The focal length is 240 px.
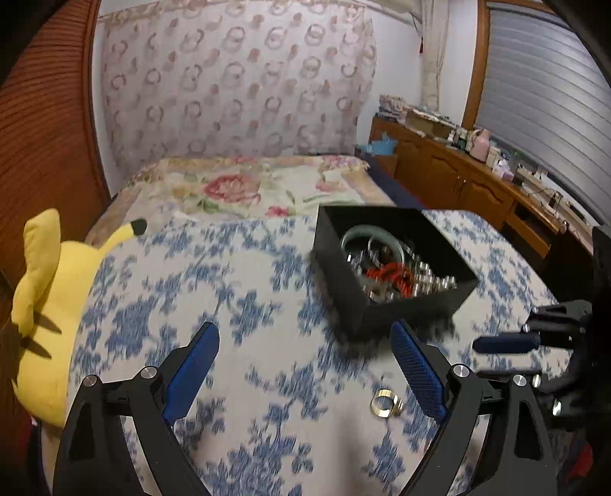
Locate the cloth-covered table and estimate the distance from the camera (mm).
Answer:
(229, 290), 214 mm

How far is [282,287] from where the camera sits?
0.223m

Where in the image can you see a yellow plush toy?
[42,305]

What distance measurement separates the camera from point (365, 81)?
5.224 feet

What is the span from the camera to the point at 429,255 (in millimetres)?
244

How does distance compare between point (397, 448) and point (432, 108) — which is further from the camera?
point (432, 108)

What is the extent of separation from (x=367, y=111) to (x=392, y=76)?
477 millimetres

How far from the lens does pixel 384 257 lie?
0.253 meters

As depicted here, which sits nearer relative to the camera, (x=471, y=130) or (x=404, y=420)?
(x=404, y=420)

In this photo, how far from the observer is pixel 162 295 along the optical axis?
0.197 m

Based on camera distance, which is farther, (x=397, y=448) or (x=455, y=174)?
(x=455, y=174)

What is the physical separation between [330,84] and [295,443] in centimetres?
215.7

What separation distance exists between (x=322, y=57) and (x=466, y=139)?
131.4 centimetres

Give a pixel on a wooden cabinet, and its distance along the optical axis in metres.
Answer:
(477,187), 1.094 metres

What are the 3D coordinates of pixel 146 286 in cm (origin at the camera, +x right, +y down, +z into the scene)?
(-16.5, 2.8, 20.2)

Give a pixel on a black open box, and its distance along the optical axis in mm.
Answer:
(344,275), 183 mm

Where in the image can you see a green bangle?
(367, 239)

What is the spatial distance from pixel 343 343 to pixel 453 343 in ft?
0.375

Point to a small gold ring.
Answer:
(384,405)

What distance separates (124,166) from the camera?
1441 millimetres

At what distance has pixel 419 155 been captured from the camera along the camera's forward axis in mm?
1495

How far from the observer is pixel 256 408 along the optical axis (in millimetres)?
138

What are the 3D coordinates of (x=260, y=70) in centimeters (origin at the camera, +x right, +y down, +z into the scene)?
(-34.8, -146.5, 135.7)
